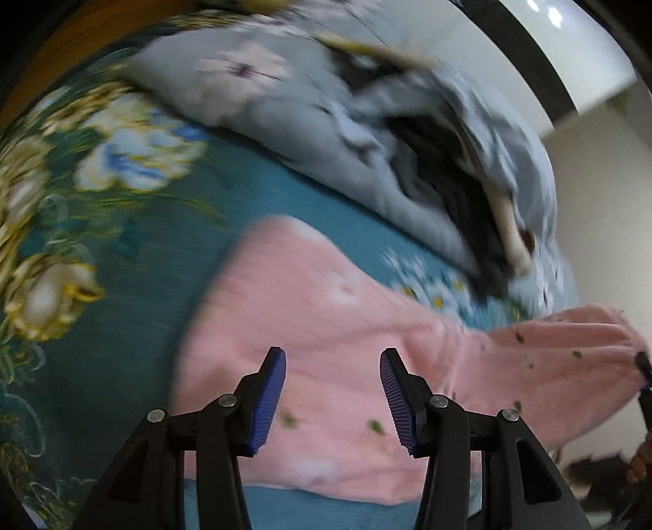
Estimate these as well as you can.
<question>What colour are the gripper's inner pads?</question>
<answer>The gripper's inner pads are purple-blue.</answer>
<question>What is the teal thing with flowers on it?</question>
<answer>A floral bedspread</answer>
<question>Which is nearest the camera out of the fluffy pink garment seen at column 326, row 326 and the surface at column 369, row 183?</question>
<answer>The fluffy pink garment seen at column 326, row 326.</answer>
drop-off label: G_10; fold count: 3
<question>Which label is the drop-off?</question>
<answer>The drop-off label is G_10.</answer>
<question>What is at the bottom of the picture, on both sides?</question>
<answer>Gripper fingers</answer>
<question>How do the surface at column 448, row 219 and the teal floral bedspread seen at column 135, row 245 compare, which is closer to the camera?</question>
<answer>The teal floral bedspread seen at column 135, row 245.</answer>
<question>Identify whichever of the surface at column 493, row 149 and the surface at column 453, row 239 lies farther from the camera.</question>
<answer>The surface at column 453, row 239.</answer>
